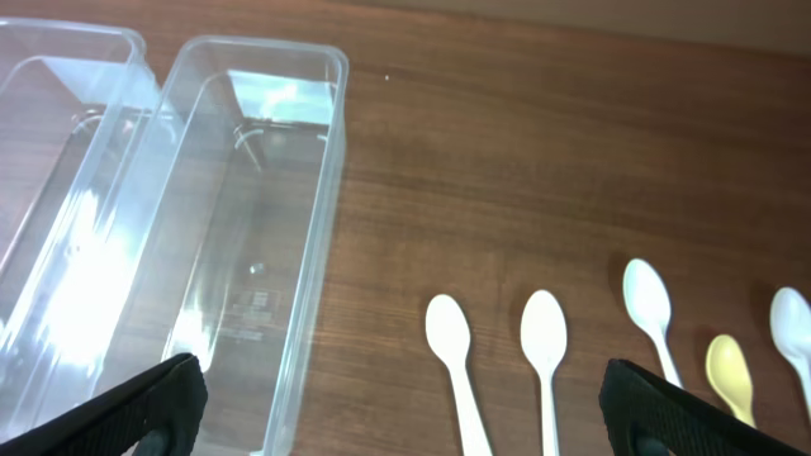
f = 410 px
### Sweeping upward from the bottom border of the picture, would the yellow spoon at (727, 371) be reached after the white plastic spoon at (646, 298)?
No.

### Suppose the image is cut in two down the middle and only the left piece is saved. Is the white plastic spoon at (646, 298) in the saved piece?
No.

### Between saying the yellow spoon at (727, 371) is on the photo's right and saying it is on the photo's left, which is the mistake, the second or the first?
The second.

